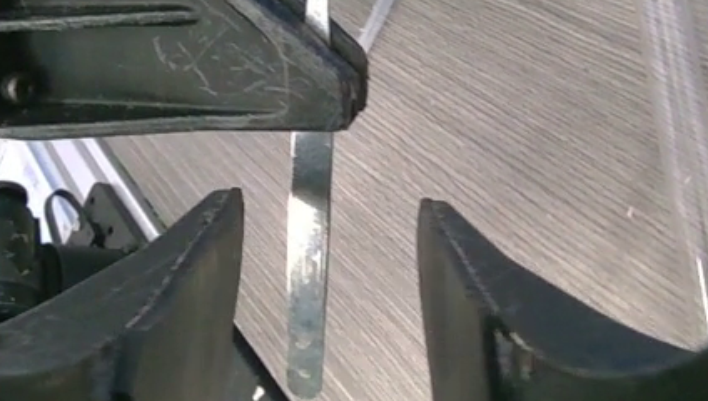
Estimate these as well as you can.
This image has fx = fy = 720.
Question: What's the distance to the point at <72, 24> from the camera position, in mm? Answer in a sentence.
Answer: From where the picture was taken, the point at <72, 24> is about 141 mm away.

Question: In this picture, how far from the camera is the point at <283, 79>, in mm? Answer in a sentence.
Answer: The camera sees the point at <283, 79> at a depth of 141 mm.

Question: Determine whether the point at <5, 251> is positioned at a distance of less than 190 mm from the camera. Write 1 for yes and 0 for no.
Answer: 0

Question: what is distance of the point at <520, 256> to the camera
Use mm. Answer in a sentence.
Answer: Measured from the camera, the point at <520, 256> is 300 mm away.

